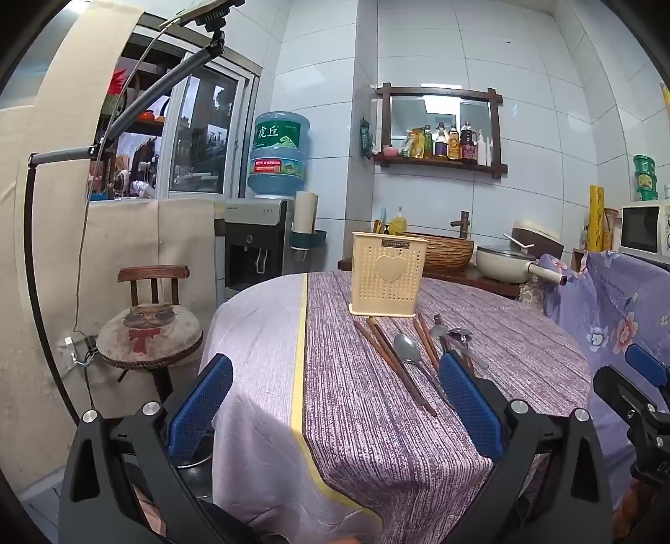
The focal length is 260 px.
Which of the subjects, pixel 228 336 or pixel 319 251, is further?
pixel 319 251

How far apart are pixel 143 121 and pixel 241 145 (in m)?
0.532

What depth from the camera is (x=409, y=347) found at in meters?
0.335

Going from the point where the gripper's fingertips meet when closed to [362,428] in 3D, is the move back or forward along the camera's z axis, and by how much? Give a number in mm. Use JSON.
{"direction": "forward", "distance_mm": 73}

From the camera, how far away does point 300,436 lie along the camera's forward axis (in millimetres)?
192

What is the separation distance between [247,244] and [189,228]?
0.259 m

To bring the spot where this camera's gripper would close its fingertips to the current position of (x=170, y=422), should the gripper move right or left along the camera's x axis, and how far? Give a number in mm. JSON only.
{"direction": "left", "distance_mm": 51}

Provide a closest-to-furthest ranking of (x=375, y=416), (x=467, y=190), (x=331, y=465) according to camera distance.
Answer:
1. (x=331, y=465)
2. (x=375, y=416)
3. (x=467, y=190)

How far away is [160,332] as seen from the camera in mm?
521

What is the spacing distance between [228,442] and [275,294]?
0.366m

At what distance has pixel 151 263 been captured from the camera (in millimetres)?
768

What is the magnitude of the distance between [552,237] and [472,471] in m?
1.248

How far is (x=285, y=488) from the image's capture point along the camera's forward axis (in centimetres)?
23.0

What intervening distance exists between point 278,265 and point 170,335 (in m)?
0.549

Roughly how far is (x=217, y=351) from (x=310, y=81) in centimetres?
135.8

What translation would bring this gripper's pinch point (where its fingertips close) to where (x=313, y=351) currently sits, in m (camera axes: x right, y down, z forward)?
(-0.029, 0.061, 0.209)

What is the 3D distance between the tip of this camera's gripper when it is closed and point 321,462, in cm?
13.3

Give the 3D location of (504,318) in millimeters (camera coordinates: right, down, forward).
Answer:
(391, 87, 498)

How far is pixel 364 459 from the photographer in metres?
0.170

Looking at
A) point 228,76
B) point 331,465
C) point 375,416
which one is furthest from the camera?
point 228,76

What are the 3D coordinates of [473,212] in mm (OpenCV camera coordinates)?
(756, -375, 1226)

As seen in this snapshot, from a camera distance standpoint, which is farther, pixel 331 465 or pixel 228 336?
pixel 228 336

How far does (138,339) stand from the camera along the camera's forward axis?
464mm

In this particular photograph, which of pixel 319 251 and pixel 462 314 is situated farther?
pixel 319 251

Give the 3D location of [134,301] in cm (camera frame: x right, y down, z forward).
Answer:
(-66.0, 6.6, 64.8)

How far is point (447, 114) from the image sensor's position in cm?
115.3

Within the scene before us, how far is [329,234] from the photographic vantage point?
117.6 centimetres
